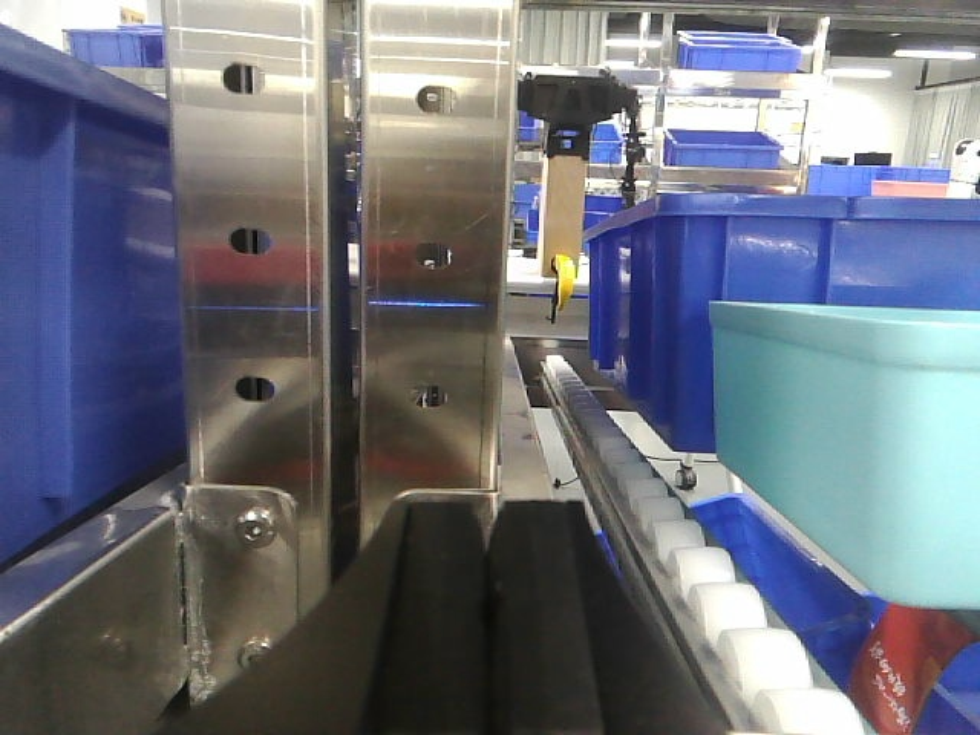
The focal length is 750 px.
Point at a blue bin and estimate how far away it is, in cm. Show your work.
Position in the image: (89, 317)
Edge pixels: (92, 68), (92, 503)
Size in pixels = 503 - 68 = 435 px
Physical size ~ 15.2 cm
Distance = focal length * physical size / size in pixels = 750 * 15.2 / 435 = 26.2 cm
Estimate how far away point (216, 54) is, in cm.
23.0
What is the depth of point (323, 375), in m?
0.249
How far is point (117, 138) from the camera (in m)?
0.262
